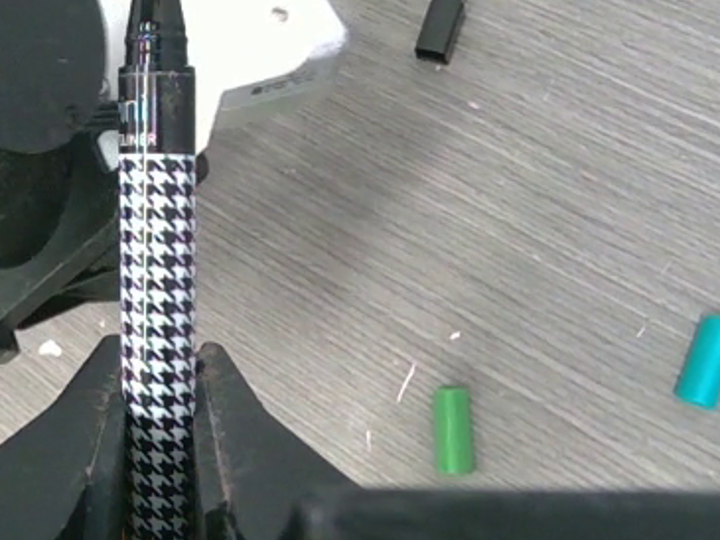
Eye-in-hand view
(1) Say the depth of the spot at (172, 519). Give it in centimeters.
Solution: 10.1
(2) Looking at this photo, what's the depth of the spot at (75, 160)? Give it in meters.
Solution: 0.233
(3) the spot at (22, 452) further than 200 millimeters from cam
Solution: no
